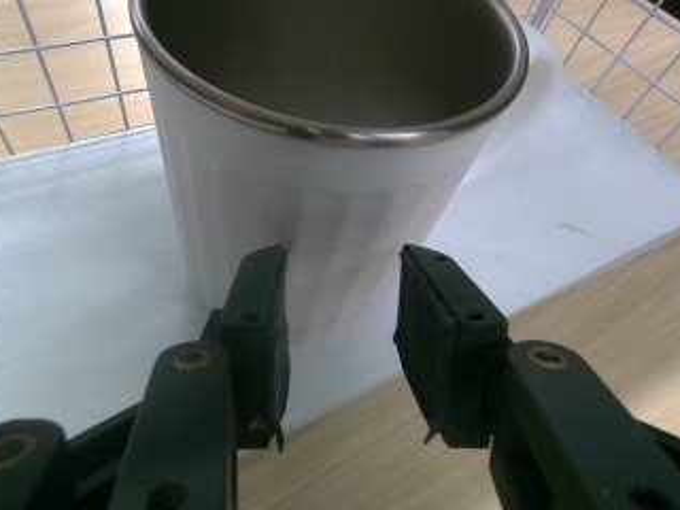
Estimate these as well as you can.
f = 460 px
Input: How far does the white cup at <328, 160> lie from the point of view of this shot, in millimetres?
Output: That's 76 millimetres.
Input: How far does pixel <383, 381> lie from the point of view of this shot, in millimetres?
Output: That's 162 millimetres.
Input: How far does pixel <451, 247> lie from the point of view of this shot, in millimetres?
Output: That's 203 millimetres.
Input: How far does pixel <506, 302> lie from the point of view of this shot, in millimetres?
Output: That's 193 millimetres.
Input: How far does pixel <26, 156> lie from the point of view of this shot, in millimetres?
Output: That's 186 millimetres.
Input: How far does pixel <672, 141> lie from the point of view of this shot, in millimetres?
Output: That's 308 millimetres.
